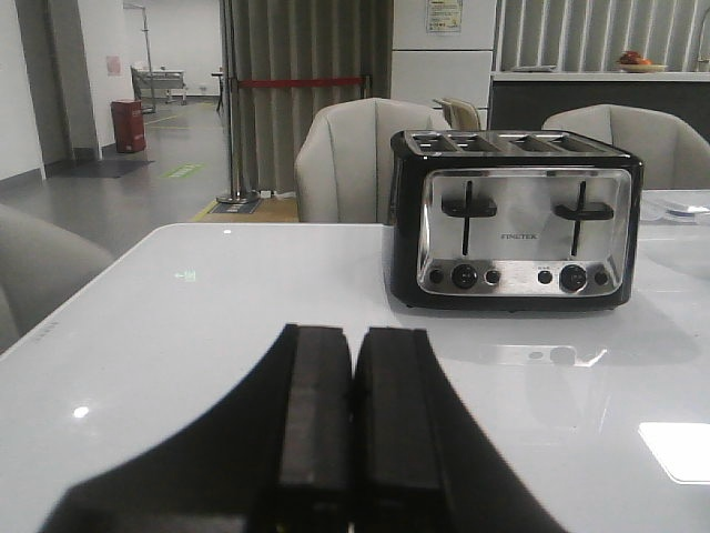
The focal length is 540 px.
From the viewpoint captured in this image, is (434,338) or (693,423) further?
(434,338)

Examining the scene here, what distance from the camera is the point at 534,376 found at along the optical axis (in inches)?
19.25

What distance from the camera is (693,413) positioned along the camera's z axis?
1.441 ft

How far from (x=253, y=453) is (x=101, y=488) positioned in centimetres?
1.8

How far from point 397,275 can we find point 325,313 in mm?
91

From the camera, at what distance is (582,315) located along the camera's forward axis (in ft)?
2.00

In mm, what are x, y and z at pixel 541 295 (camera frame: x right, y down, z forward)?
(200, 58, 586)

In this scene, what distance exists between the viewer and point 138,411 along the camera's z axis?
0.44 m

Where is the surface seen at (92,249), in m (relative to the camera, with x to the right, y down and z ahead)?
(-0.364, 0.010, 0.758)

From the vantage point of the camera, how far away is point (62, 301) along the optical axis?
684mm

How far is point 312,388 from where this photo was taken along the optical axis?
0.306 ft

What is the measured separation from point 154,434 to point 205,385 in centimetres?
6.8

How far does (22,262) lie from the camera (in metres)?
0.66

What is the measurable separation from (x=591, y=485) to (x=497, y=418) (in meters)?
0.08

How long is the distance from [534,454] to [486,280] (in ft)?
0.73

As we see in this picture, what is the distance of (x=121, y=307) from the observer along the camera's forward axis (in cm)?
62.4

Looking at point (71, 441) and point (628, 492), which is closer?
point (628, 492)

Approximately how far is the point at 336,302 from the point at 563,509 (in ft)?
1.13

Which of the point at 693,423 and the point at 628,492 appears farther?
the point at 693,423

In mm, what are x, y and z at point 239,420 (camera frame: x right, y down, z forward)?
(-17, 26, 80)

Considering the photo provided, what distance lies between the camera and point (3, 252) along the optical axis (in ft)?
2.12

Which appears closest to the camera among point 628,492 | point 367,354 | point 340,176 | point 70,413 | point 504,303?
point 367,354

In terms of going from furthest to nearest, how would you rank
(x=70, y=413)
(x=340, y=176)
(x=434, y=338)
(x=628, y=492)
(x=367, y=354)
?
(x=340, y=176) > (x=434, y=338) > (x=70, y=413) > (x=628, y=492) > (x=367, y=354)
